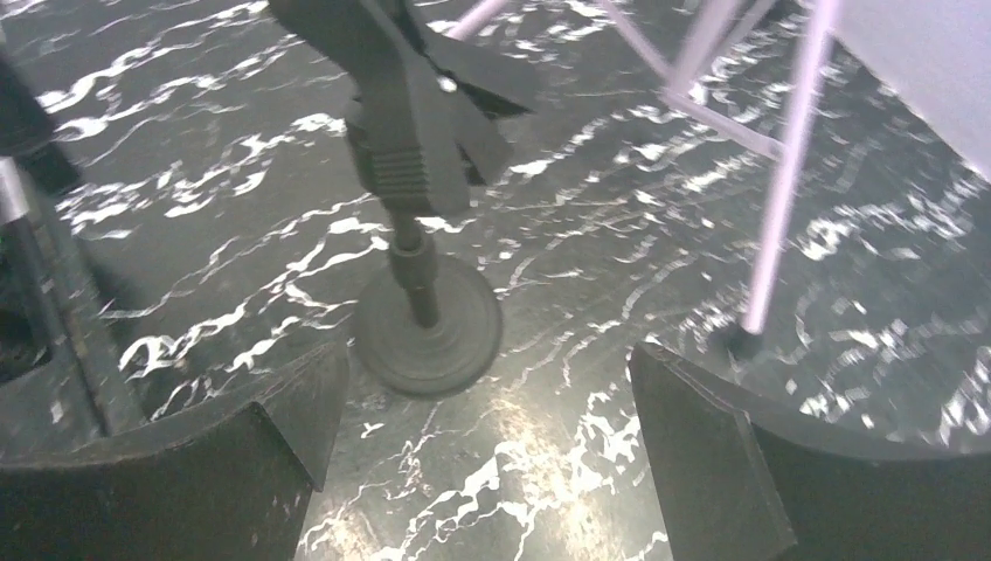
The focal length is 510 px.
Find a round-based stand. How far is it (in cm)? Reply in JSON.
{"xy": [431, 361], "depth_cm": 37.0}
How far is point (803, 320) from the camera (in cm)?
39.8
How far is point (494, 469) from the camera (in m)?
0.35
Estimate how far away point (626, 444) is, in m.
0.36
